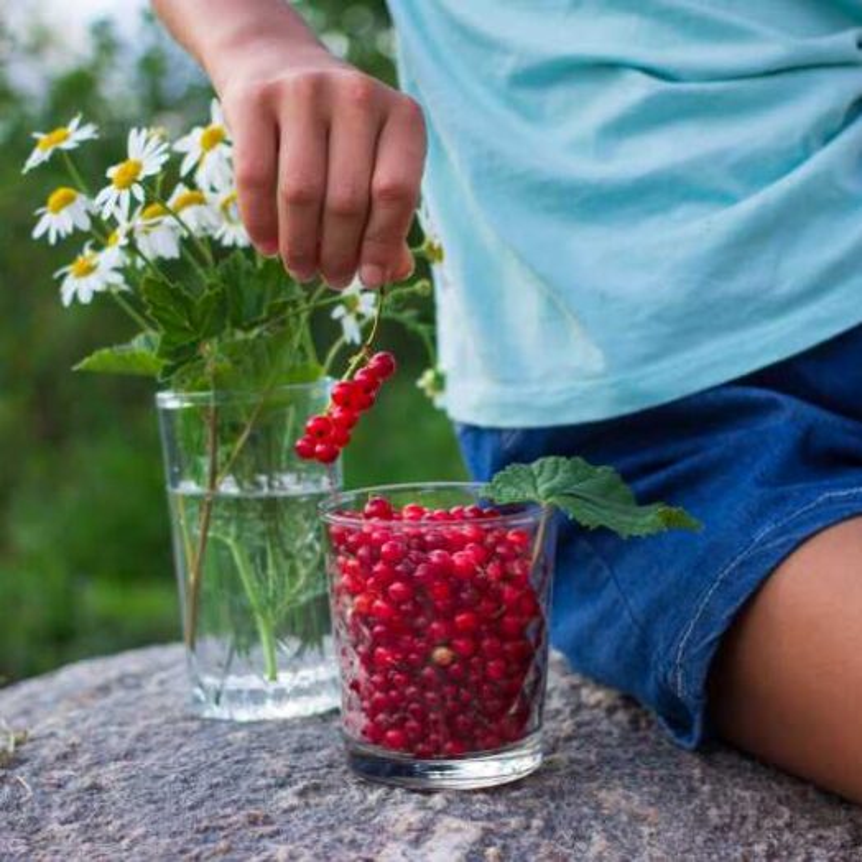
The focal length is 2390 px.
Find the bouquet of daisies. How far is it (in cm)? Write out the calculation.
Pixel: (222, 357)
Opposite edges: (139, 130), (321, 634)
Apparent size = √((321 − 139)² + (634 − 130)²) = 536 px
True size ≈ 19.1 cm
Depth = focal length × true size / apparent size = 2390 × 19.1 / 536 = 85.2 cm
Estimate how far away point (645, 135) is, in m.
0.85
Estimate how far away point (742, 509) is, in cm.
79.9
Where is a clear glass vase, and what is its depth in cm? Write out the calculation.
Pixel: (249, 551)
Opposite edges: (232, 393), (268, 716)
Apparent size = √((268 − 232)² + (716 − 393)²) = 325 px
True size ≈ 11.7 cm
Depth = focal length × true size / apparent size = 2390 × 11.7 / 325 = 86.0 cm
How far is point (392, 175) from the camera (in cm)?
71.5
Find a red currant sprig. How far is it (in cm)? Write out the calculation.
Pixel: (344, 410)
Opposite edges: (305, 459), (390, 354)
Apparent size = √((390 − 305)² + (459 − 354)²) = 135 px
True size ≈ 4.4 cm
Depth = focal length × true size / apparent size = 2390 × 4.4 / 135 = 77.9 cm
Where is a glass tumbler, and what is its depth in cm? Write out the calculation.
Pixel: (440, 632)
Opposite edges: (426, 484), (453, 787)
Apparent size = √((453 − 426)² + (787 − 484)²) = 304 px
True size ≈ 9.6 cm
Depth = focal length × true size / apparent size = 2390 × 9.6 / 304 = 75.5 cm
